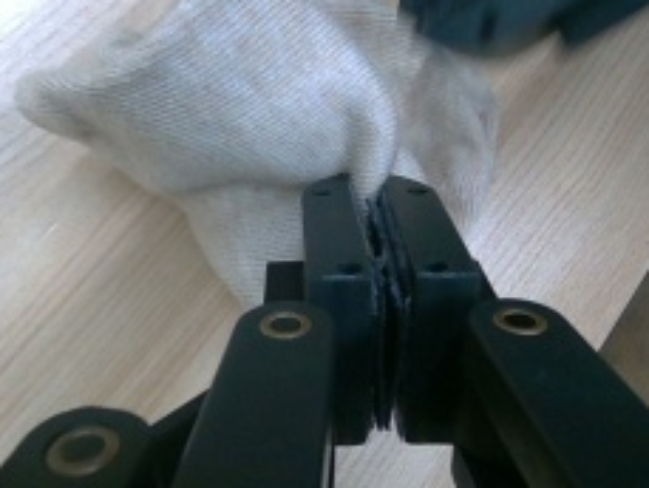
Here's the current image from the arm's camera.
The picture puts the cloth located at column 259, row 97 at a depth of 8.2 cm.
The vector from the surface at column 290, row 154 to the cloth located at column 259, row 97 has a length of 1.0 cm.
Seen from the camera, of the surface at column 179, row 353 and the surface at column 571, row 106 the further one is the surface at column 571, row 106.
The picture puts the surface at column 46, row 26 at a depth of 12.5 cm.
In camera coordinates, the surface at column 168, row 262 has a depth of 13.0 cm.
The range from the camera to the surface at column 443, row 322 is 7.3 cm.
